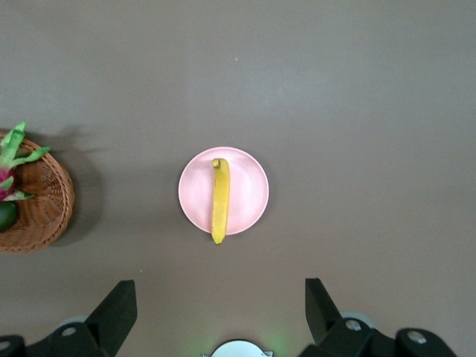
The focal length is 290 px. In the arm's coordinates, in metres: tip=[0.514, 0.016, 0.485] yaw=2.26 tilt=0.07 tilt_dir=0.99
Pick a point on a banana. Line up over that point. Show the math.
Banana: pixel (220, 163)
Where the gripper would land: (228, 170)
Gap right in the image ≈ -0.015 m
Gap up in the image ≈ 0.016 m
Image right, in the arm's axes = (cos(yaw), sin(yaw)) = (cos(2.26), sin(2.26)) = (-0.636, 0.772)
Image up, in the arm's axes = (-sin(yaw), cos(yaw)) = (-0.772, -0.636)
Move = gap right * image right + gap up * image up = -0.015 * (-0.636, 0.772) + 0.016 * (-0.772, -0.636) = (-0.003, -0.022) m
Goal = tip + move = (0.514, 0.016) + (-0.003, -0.022) = (0.511, -0.006) m
Distance to move = sqrt((-0.003)^2 + (-0.022)^2) = 0.022 m
Lined up before moving (within 0.02 m)? 0.022 >= 0.02, so no
